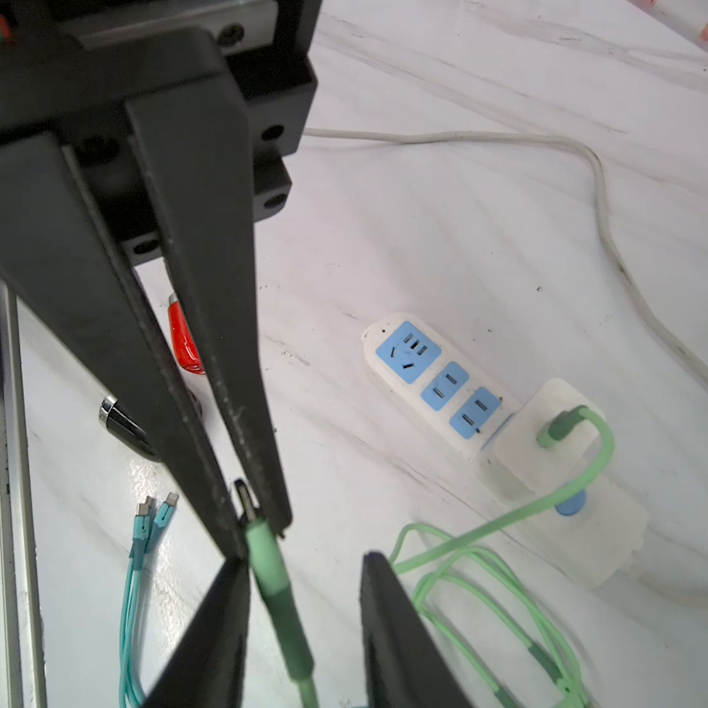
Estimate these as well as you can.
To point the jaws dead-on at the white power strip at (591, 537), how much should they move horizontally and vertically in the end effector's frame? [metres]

0.157 m right, 0.111 m down

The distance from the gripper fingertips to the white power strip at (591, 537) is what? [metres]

Roughly 0.220 m

